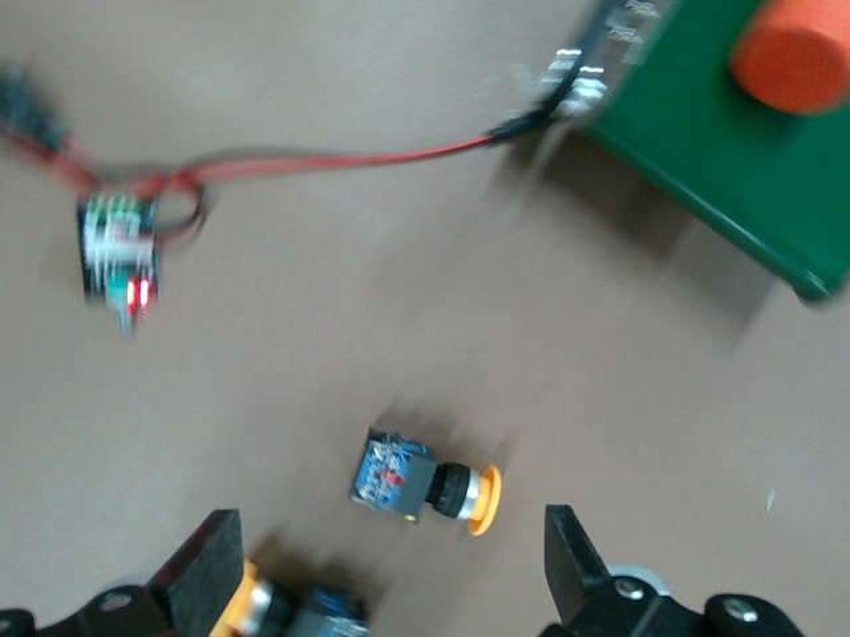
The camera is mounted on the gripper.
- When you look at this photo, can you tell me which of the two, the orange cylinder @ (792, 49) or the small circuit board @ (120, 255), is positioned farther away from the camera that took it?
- Looks like the small circuit board.
